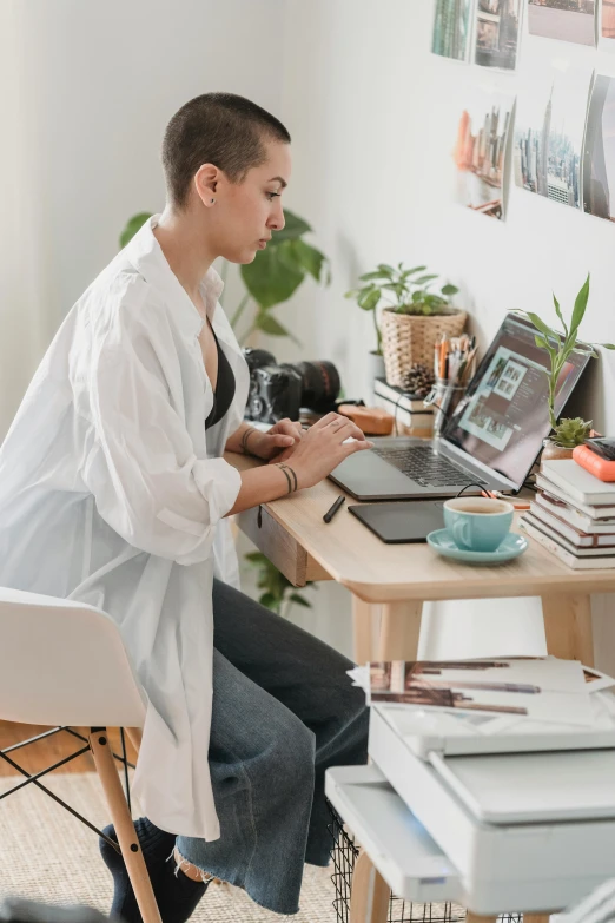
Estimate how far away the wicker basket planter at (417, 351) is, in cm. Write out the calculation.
Edge pixels: (379, 320), (467, 320)
Real size: about 16.6 cm
Size in the image = 467 - 379 = 88 px
Focal length: about 2120 px
Distance from the camera = focal length * real size / size in the image = 2120 * 16.6 / 88 = 399.9 cm
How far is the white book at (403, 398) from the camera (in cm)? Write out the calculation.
Edge pixels: (373, 383), (432, 412)
Real size: about 12.4 cm
Size in the image = sqrt((432 - 373)^2 + (412 - 383)^2) = 66 px
Distance from the camera = focal length * real size / size in the image = 2120 * 12.4 / 66 = 398.3 cm
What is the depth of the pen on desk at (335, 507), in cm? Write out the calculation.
Edge pixels: (344, 495), (324, 523)
Real size: about 5.3 cm
Size in the image = sqrt((344 - 324)^2 + (523 - 495)^2) = 34 px
Distance from the camera = focal length * real size / size in the image = 2120 * 5.3 / 34 = 330.5 cm
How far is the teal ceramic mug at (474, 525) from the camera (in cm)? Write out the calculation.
Edge pixels: (443, 517), (513, 517)
Real size: about 10.5 cm
Size in the image = 513 - 443 = 70 px
Distance from the camera = focal length * real size / size in the image = 2120 * 10.5 / 70 = 318.0 cm
